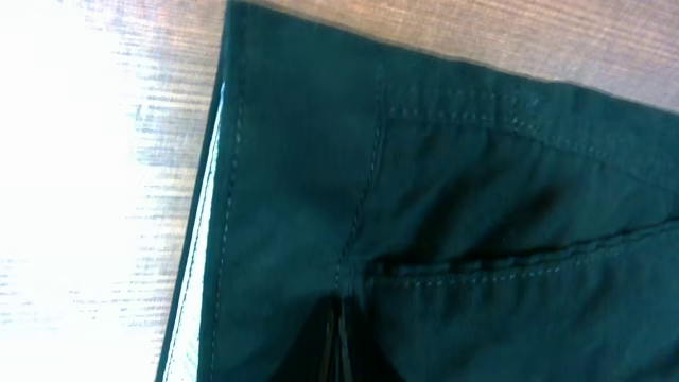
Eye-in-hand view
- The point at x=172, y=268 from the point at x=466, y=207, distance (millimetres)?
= 93
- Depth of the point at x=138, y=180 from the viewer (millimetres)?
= 85
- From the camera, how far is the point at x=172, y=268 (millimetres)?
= 90
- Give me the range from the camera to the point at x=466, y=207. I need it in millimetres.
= 118
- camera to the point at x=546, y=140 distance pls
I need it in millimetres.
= 121
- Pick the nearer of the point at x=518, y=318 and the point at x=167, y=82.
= point at x=167, y=82
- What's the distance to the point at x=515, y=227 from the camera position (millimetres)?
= 127
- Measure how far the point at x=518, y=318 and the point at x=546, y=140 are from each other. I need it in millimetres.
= 69
